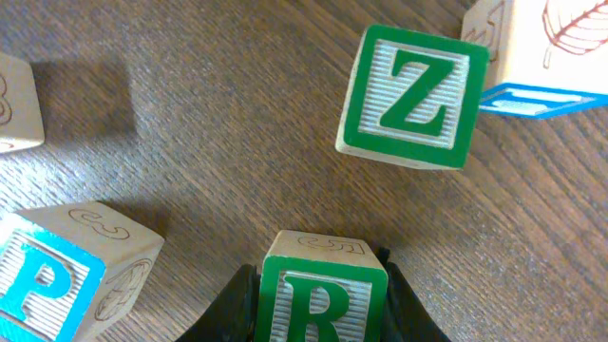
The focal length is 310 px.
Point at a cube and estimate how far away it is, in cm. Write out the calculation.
Location: (324, 284)
Edge pixels: (260, 284), (385, 297)
Apparent size = √((385 - 260)² + (297 - 284)²) = 126 px
True size ≈ 3.1 cm
Distance = focal length × true size / apparent size = 310 × 3.1 / 126 = 7.6 cm
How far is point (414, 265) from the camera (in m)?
0.105
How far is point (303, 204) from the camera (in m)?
0.107
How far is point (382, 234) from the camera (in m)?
0.106
